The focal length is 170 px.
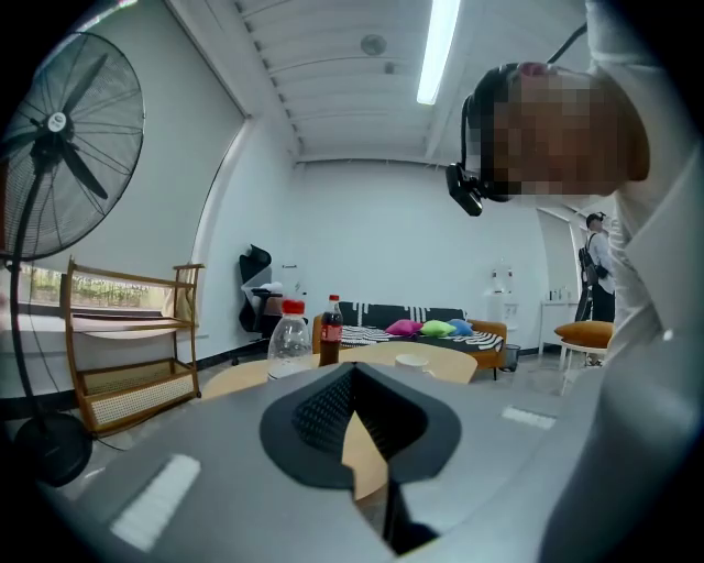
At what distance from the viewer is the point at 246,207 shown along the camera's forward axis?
1.407 m

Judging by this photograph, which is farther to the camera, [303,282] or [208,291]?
[303,282]

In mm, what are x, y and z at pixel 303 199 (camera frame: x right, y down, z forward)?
(-711, -1158, 2177)

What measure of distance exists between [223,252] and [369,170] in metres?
2.134

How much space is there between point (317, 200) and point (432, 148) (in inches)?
69.01

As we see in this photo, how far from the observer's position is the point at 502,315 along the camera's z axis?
1.542m

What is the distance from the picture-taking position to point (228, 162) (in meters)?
1.134

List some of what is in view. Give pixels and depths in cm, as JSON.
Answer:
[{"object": "tabletop", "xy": [235, 377], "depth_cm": 39.1}]

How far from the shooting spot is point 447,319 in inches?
69.41

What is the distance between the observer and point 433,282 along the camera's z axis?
1.915m

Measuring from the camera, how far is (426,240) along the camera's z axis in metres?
1.979

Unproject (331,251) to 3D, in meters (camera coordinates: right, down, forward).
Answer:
(-0.268, -0.370, 2.057)

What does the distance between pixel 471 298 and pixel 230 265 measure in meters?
2.682

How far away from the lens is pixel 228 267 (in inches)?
49.56

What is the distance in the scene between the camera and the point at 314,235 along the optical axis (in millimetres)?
2098

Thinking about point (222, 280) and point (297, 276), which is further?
point (297, 276)

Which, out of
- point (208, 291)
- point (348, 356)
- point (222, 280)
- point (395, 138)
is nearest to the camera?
point (348, 356)

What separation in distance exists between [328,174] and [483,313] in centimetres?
290.2
